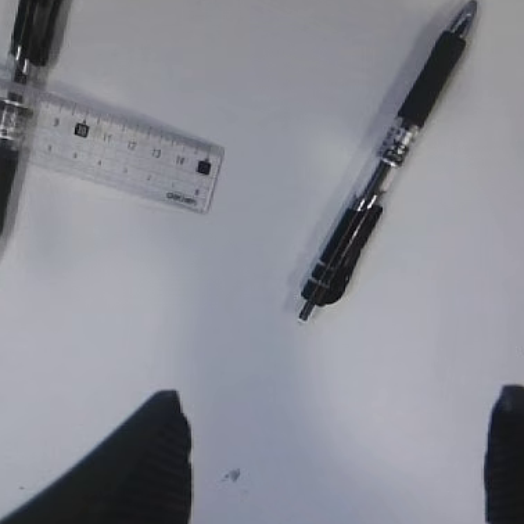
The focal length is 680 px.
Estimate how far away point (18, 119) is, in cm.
27.5
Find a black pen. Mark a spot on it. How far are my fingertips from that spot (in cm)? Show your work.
Where the fingertips would meet: pixel (333, 407), depth ≈ 12.1 cm
Black pen: pixel (333, 269), depth ≈ 28.4 cm
Forward = object depth - fingertip depth = 28.4 - 12.1 = 16.3 cm
Right of the fingertips ≈ -0.2 cm
Down from the fingertips ≈ -2.4 cm
Total distance = √(forward² + right² + down²) = √(16.3² + (-0.2)² + (-2.4)²) = 16.5 cm
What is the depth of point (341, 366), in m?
0.298
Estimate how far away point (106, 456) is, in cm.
9.2
